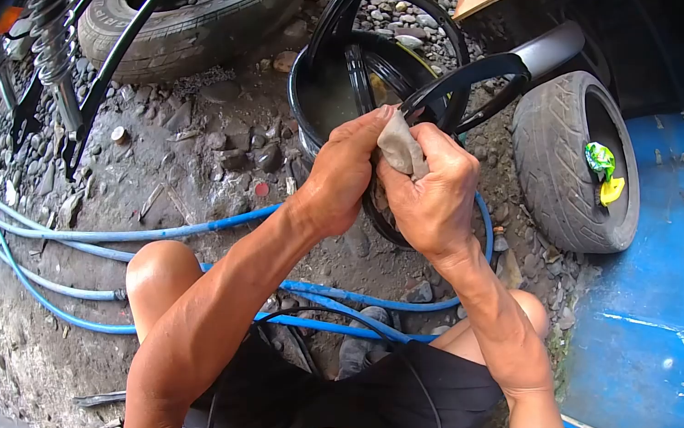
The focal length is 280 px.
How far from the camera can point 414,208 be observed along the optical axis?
21.5 cm

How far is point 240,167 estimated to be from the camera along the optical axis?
547mm

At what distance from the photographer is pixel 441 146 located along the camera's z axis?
203 mm

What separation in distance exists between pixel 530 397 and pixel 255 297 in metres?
0.32

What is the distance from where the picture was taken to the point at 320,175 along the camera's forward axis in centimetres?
22.0

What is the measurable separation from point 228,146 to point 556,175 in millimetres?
790

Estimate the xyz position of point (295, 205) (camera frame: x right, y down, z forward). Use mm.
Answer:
(-37, -7, 223)

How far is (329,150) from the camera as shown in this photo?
22.6cm

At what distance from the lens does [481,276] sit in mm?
225

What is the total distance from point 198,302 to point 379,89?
1.461 feet

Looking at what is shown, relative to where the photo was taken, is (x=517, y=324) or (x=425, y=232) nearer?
(x=425, y=232)

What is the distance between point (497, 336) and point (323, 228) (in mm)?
203

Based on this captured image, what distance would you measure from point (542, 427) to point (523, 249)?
699mm

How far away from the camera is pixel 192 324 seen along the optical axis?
187 mm

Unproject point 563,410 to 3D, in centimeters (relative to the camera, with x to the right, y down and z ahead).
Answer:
(85.7, 75.7, 63.7)

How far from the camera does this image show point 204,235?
0.50m

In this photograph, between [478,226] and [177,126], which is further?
[478,226]

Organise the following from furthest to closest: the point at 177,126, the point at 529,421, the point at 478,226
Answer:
the point at 478,226 > the point at 177,126 > the point at 529,421

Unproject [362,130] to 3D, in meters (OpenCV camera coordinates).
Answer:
(0.017, -0.071, 0.232)

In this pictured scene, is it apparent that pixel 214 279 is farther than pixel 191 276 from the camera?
No

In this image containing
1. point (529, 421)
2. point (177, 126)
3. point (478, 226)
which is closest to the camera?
point (529, 421)

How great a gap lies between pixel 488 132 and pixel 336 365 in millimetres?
771

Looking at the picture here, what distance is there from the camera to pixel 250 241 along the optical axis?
0.22 meters
